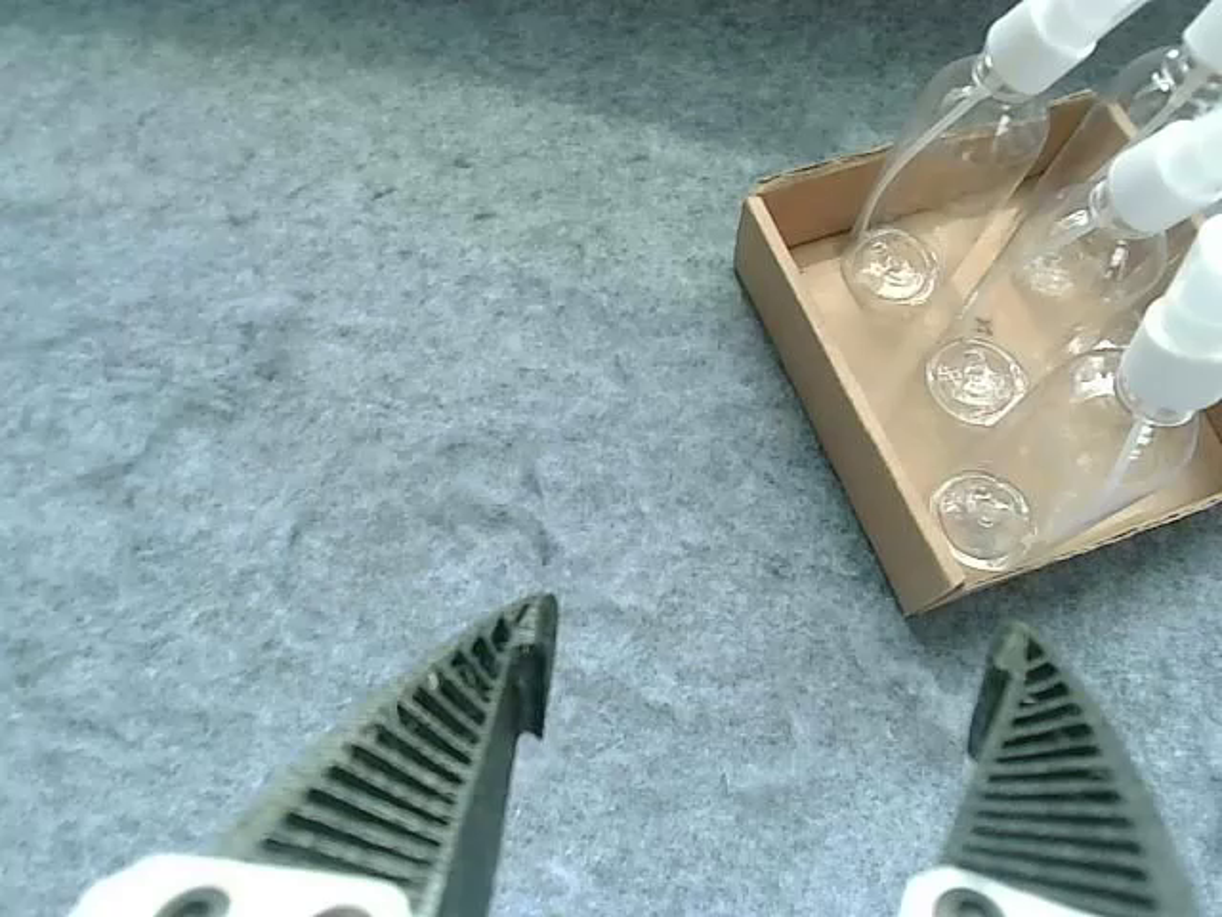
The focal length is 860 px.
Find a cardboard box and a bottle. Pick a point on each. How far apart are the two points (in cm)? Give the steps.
Cardboard box: at (888, 478), depth ≈ 26.9 cm
Bottle: at (974, 138), depth ≈ 26.6 cm
Gap in the image plane ≈ 10.8 cm
Depth gap = 26.9 - 26.6 = 0.3 cm
Straight-line distance = √(gap in the image plane² + depth gap²) = √(10.8² + 0.3²) = 10.8 cm
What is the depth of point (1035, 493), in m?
0.298
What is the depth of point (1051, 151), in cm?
35.1
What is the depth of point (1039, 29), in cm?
22.6
